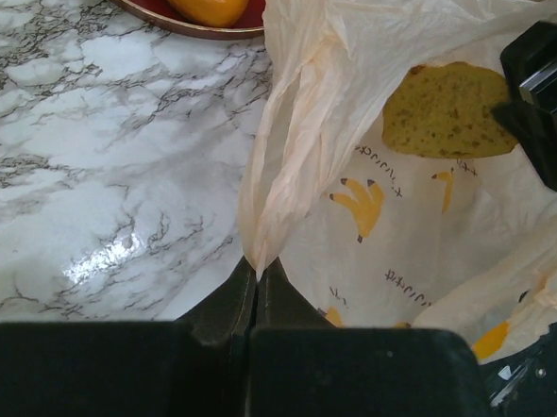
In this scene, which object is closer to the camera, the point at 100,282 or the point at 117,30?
the point at 100,282

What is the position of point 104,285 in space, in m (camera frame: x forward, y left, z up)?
(0.285, 0.135, -0.060)

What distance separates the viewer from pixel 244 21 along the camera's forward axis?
1.153 ft

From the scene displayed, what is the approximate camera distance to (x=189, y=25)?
314mm

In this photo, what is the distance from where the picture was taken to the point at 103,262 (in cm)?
28.8

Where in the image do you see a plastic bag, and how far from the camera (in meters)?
(351,94), 0.153 meters

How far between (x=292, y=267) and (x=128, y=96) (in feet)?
0.662

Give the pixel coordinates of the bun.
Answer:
(442,108)

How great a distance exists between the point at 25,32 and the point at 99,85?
0.069 meters

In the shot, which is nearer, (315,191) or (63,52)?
(315,191)

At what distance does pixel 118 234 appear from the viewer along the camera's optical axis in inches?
11.60

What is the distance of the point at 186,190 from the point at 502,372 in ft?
1.208

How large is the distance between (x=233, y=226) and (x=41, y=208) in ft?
0.493

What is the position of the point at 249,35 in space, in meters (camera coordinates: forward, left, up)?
(0.344, 0.027, 0.161)

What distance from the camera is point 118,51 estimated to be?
1.048 ft

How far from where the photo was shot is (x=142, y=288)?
0.293m

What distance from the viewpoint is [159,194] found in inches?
12.17

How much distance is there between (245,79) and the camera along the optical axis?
1.150 ft

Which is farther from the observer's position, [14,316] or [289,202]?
[14,316]
